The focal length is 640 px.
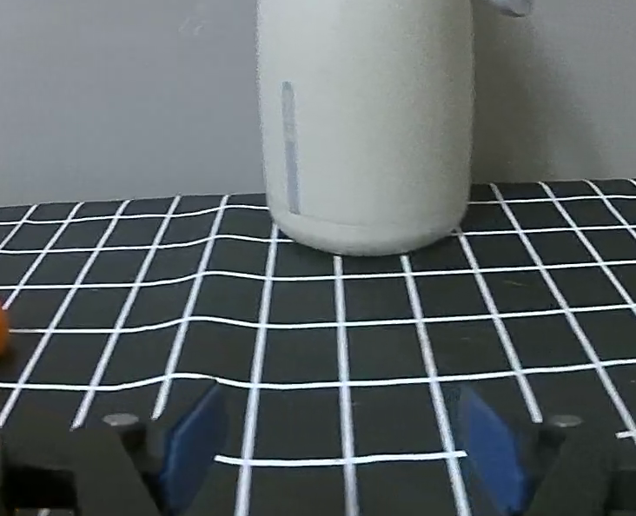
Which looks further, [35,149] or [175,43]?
[35,149]

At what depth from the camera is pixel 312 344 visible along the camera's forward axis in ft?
1.021

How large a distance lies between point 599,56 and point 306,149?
26.1cm

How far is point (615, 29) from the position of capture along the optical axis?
1.441 ft

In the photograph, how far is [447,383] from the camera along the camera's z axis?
27.8cm

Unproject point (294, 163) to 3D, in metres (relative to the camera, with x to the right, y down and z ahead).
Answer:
(-0.014, -0.054, 0.367)

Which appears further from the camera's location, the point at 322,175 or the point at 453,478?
the point at 322,175

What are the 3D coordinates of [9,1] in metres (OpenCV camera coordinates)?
(-0.250, -0.203, 0.448)

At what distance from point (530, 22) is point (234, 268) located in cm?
28.4

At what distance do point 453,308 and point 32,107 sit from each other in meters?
0.375

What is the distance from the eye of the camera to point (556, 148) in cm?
48.6

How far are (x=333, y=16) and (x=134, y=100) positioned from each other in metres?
0.220

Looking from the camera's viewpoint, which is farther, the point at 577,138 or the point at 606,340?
the point at 577,138

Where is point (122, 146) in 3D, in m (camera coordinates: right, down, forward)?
(-0.158, -0.089, 0.499)

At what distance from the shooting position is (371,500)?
0.221 metres

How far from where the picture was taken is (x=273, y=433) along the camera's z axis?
256 millimetres

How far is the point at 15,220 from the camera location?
0.462 meters

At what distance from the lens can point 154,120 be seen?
48.9cm

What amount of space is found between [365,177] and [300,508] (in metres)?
0.195

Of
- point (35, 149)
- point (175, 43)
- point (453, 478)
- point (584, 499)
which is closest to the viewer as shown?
point (584, 499)

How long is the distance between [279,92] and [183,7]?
6.04 inches

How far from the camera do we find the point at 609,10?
1.424ft

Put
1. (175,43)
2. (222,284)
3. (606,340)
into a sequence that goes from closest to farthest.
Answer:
(606,340) → (222,284) → (175,43)
